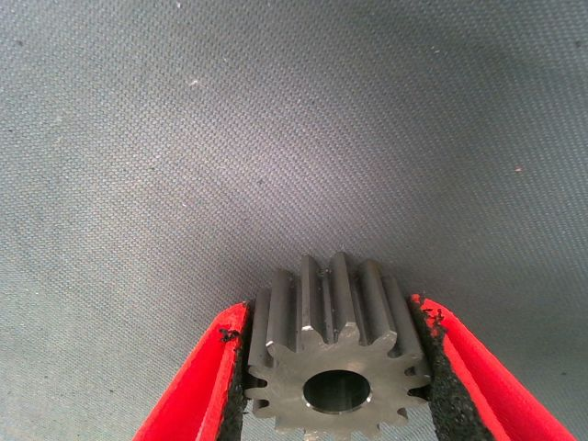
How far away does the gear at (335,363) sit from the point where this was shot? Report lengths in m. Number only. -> 0.073
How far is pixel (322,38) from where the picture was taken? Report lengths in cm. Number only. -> 6.6
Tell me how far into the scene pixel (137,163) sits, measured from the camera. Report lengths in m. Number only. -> 0.078
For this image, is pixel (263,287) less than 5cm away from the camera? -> No
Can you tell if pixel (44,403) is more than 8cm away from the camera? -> Yes
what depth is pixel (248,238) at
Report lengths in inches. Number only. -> 3.4
